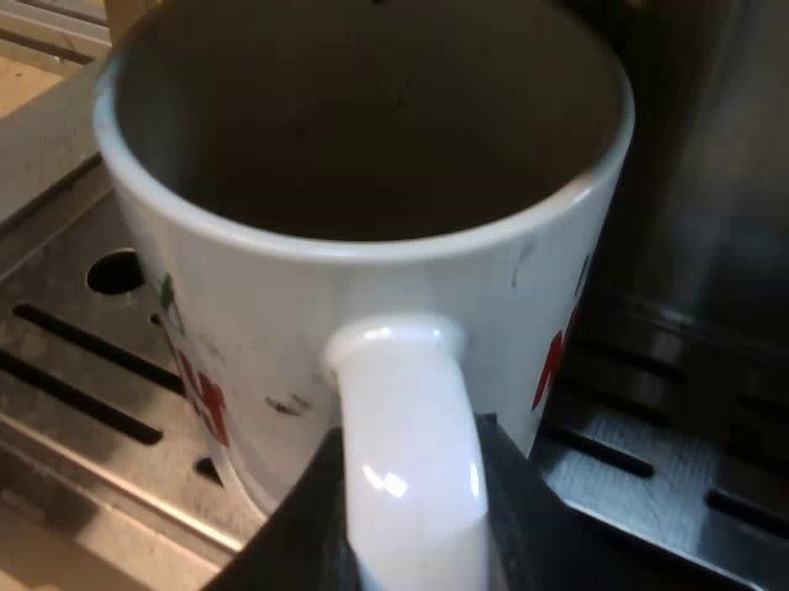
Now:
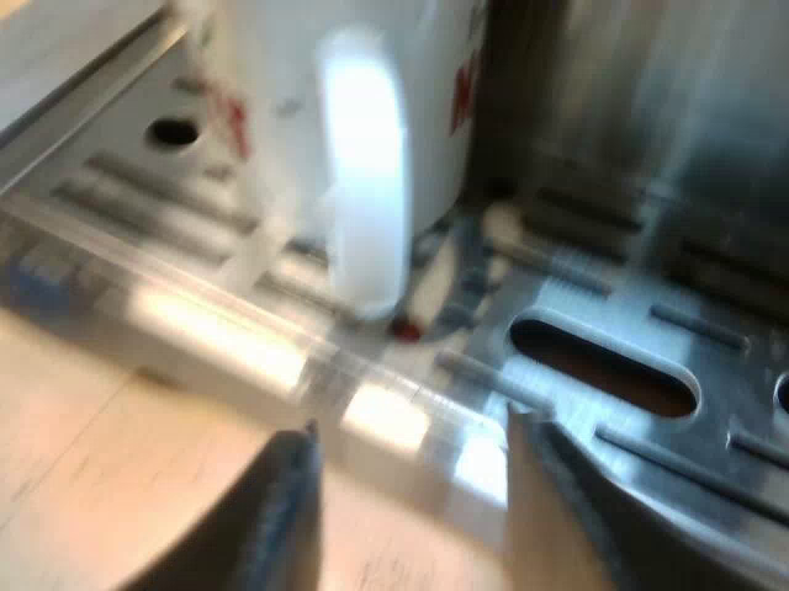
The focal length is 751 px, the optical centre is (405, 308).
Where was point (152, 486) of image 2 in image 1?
out of view
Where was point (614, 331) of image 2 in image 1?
[663, 530]
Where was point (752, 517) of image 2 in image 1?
out of view
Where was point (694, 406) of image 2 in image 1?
out of view
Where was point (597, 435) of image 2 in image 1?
out of view
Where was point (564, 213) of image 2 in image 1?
[585, 368]
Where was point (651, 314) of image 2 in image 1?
[709, 503]
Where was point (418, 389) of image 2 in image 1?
out of view
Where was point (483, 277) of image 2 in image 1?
hidden
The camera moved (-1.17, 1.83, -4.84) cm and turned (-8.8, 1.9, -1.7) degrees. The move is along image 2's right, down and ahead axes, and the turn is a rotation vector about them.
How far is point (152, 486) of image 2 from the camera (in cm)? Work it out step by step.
Same point in image 1: out of view, so can't triangulate
Depth ≈ 25.8 cm
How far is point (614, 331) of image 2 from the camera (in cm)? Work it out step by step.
Same point in image 1: (663, 530)
Lens distortion: small
Corrected for the turn = (663, 530) rotated by (8.8, -1.9, 1.7) degrees = (623, 414)
Disparity in y = 414 - 331 = 83 px
Pixels from centre = 414 - 308 = 106 px
Depth = (focal length * move down - pixels from centre * move ahead) / disparity = (751 * 1.83 - 106 * (-4.84)) / 83 = (1374.33 - (-513.04)) / 83 = 1887.37 / 83 = 22.7 cm
